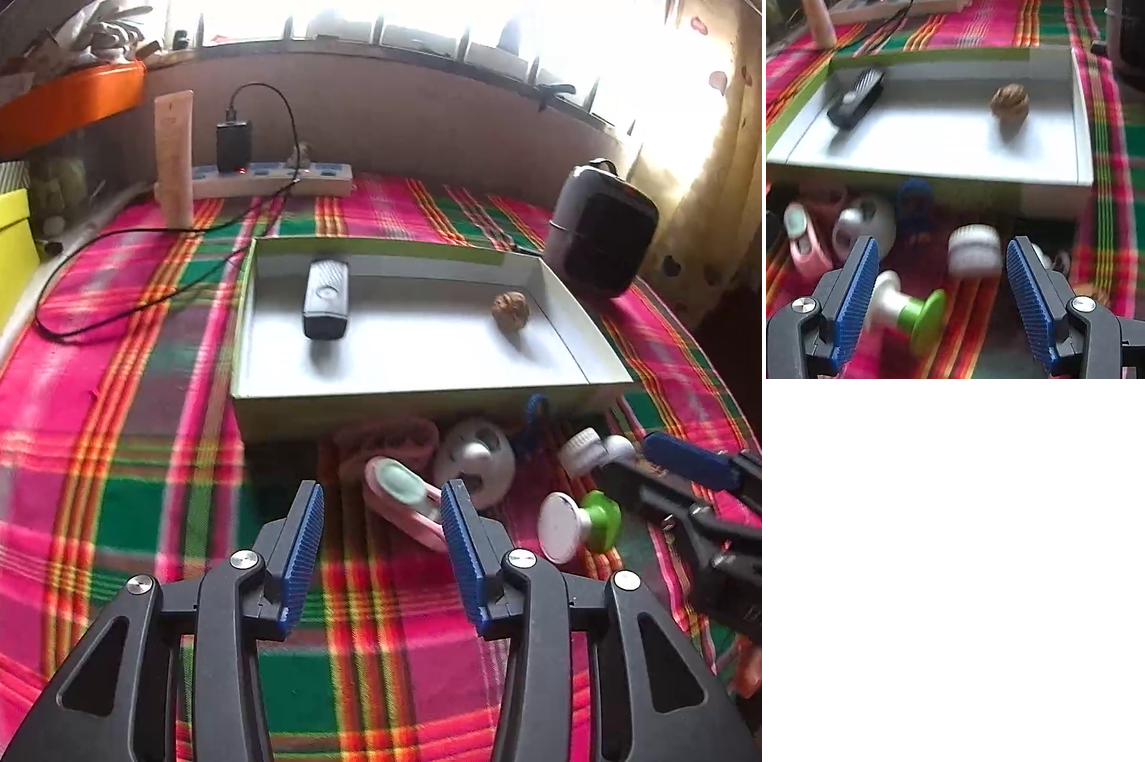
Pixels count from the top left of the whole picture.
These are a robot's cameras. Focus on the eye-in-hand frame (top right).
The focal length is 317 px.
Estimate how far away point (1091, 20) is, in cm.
35.5
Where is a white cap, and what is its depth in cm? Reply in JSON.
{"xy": [974, 250], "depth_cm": 14.7}
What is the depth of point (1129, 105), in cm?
23.0
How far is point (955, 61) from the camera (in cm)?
27.7
